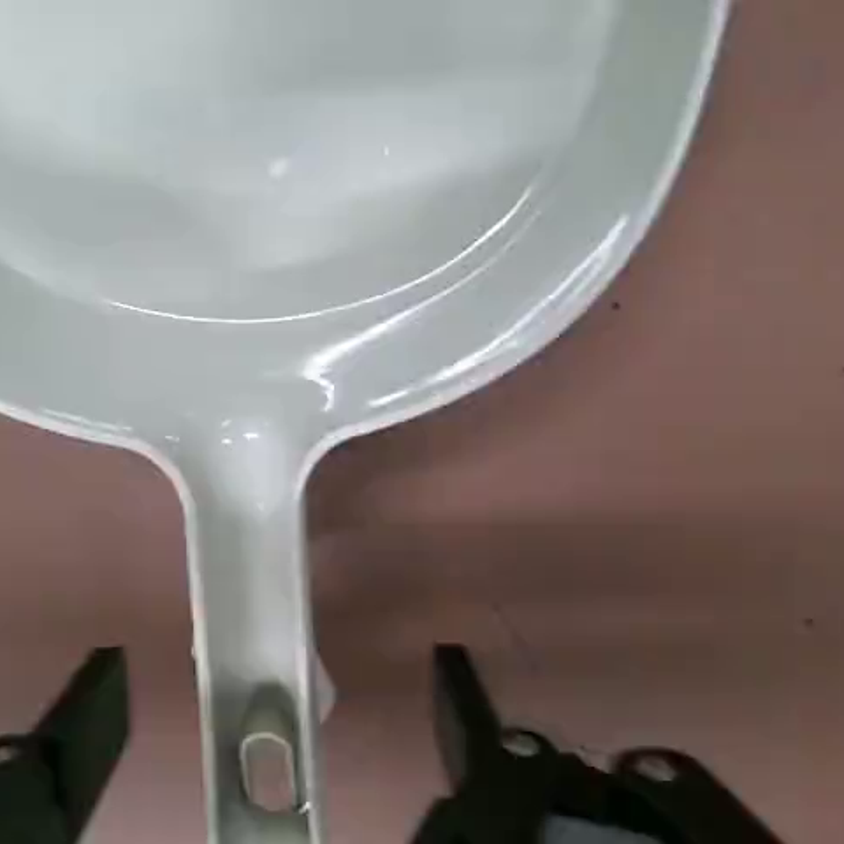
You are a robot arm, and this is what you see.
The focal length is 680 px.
Prompt: In the wrist camera image, what side-to-side and up-down translation aligns the tool tip with the handle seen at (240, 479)?
A: left by 1.1 cm, then down by 4.1 cm B: left by 1.1 cm, then up by 4.1 cm
Response: B

